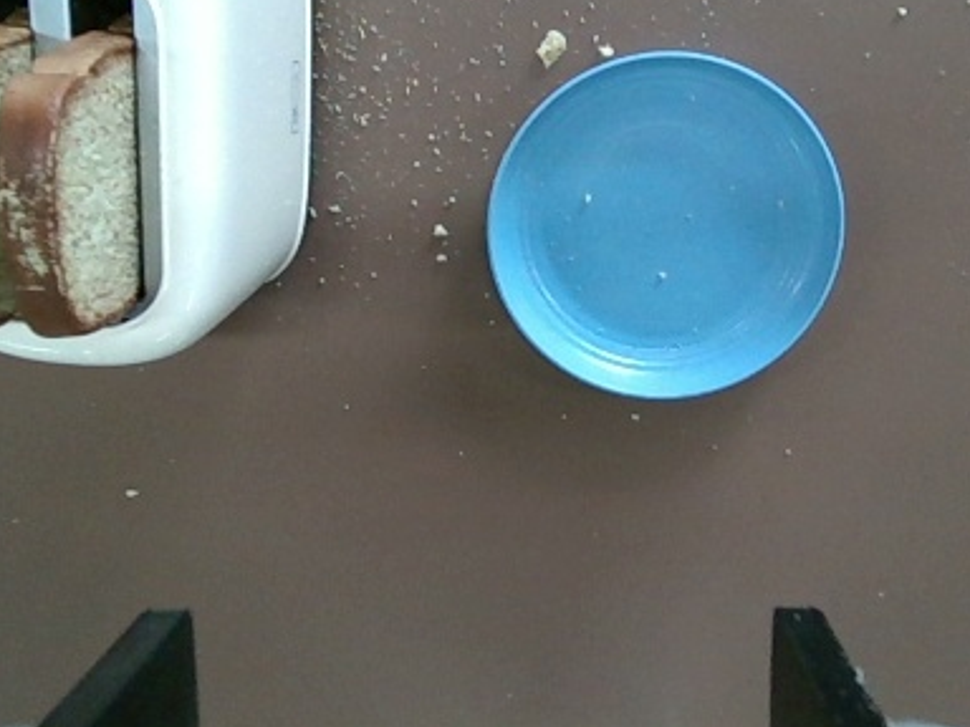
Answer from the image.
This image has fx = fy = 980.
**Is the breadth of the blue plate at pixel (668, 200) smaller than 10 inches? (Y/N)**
Y

